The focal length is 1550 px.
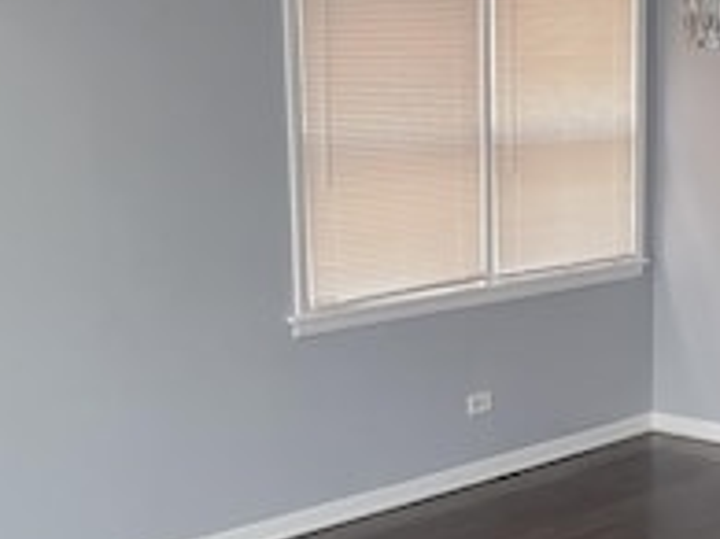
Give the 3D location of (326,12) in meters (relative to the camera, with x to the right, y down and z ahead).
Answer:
(-0.10, -0.85, 5.31)

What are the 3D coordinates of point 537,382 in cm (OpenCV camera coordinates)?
(71, 45, 622)

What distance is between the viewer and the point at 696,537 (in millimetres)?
5255

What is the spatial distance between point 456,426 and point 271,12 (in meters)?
1.72

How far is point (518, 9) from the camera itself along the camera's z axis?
5934 millimetres

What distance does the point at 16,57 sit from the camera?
4.63 m

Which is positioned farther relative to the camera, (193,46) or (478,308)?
(478,308)

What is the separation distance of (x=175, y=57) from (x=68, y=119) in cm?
42

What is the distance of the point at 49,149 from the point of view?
4.73 m

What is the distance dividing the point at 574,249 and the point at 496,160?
1.99 feet

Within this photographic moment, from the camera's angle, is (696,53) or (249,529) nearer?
(249,529)

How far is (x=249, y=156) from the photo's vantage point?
17.0ft

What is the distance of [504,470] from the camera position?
6112 millimetres

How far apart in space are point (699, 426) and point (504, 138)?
160 centimetres

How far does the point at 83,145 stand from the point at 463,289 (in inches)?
65.0

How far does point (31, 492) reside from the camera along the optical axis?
4.80m

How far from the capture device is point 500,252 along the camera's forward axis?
605cm

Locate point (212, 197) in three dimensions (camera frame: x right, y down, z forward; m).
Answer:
(-0.46, -0.23, 5.12)

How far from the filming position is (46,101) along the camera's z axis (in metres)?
4.71

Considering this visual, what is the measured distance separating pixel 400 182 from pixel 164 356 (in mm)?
1118

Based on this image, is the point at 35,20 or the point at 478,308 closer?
the point at 35,20
